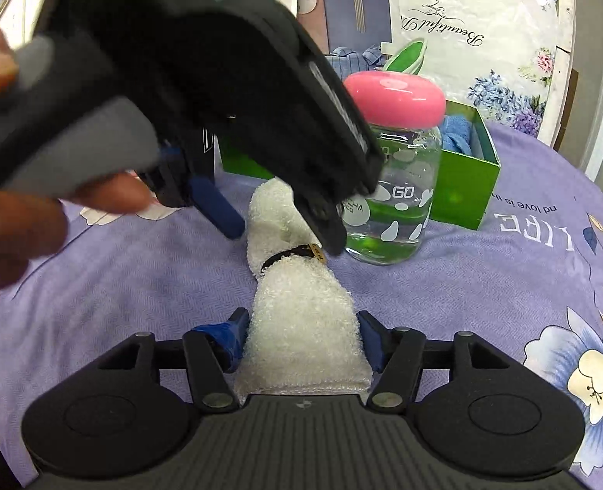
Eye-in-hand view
Q: Which one's further back, the spot at pixel (186, 110) or the spot at pixel (395, 91)?
A: the spot at pixel (395, 91)
Q: Find the depth of the spot at pixel (323, 130). A rough figure will do. Say it as you would aloud.
A: eighty-three millimetres
Q: Less than 300 millimetres from the camera: is that where the spot at pixel (399, 98) is? Yes or no?
A: yes
Q: Identify the one closer to the camera: the spot at pixel (313, 84) or the spot at pixel (314, 163).
A: the spot at pixel (313, 84)
Q: Tell me how far it is between the spot at pixel (186, 110) and the spot at pixel (323, 130). A rough figure will do. Say it as you would aloud.
A: forty-seven millimetres
Q: Tell me the distance from the camera to the spot at pixel (151, 209). A rough figure will do. Say it as you would aloud.
A: two hundred fifty-three millimetres
Q: Any idea how far the spot at pixel (314, 163) is from the spot at pixel (399, 98)? A rough figure will do. Say it as you would aloud.
A: seventy-six millimetres
